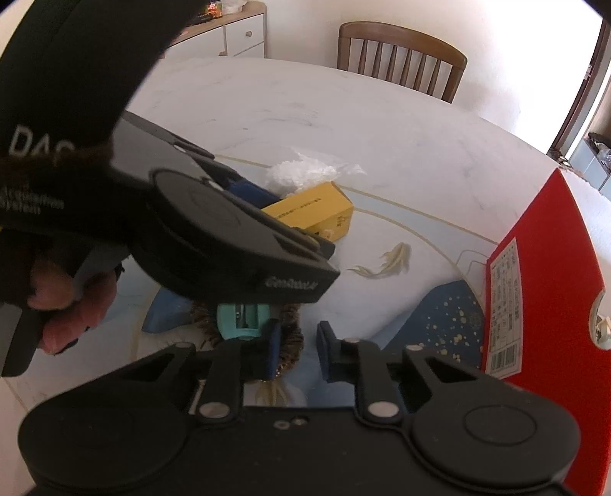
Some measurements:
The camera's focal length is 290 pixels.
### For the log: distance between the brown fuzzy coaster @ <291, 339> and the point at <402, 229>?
around 132 mm

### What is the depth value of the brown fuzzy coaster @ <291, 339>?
around 147 mm

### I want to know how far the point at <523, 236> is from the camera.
around 155 mm

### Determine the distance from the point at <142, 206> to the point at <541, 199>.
around 209 mm

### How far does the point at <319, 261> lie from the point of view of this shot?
around 110 mm

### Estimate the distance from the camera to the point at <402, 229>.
around 224 mm

